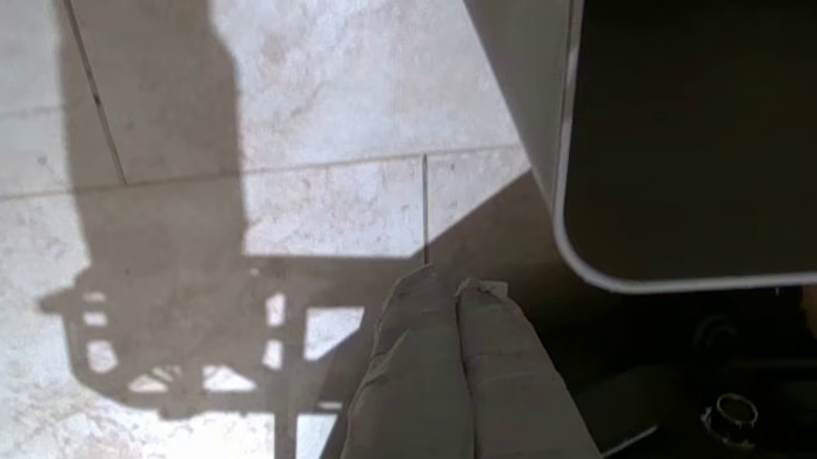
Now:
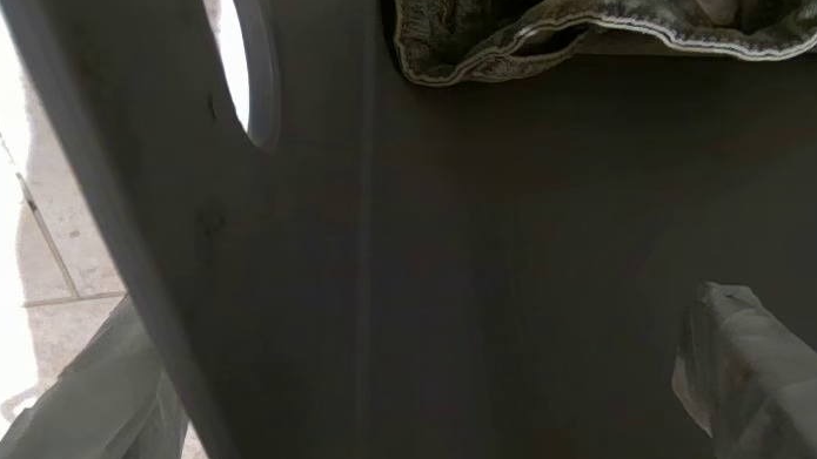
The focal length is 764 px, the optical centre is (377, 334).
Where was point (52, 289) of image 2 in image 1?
[103, 176]
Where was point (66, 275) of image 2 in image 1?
[116, 164]
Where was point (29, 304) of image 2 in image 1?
[82, 190]
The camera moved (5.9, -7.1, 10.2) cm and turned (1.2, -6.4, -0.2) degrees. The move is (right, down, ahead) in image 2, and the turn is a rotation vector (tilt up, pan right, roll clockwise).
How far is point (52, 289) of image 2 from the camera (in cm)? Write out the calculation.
Match in image 1: (103, 176)
Lens distortion: small
Without the rotation = (103, 176) rotated by (-1.2, 6.4, 0.2) degrees = (197, 197)
Parallax in x = 197 - 52 = 145 px
Pixels from centre = 197 - 377 = -180 px
Depth = (focal length * move right - pixels from centre * move ahead) / parallax = (764 * 5.9 - (-180) * 10.2) / 145 = (4507.6 - (-1836)) / 145 = 6343.6 / 145 = 43.7 cm
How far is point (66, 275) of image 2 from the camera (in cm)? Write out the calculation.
Match in image 1: (116, 164)
Lens distortion: small
Without the rotation = (116, 164) rotated by (-1.2, 6.4, 0.2) degrees = (210, 185)
Parallax in x = 210 - 66 = 144 px
Pixels from centre = 210 - 377 = -167 px
Depth = (focal length * move right - pixels from centre * move ahead) / parallax = (764 * 5.9 - (-167) * 10.2) / 144 = (4507.6 - (-1703.4)) / 144 = 6211 / 144 = 43.1 cm
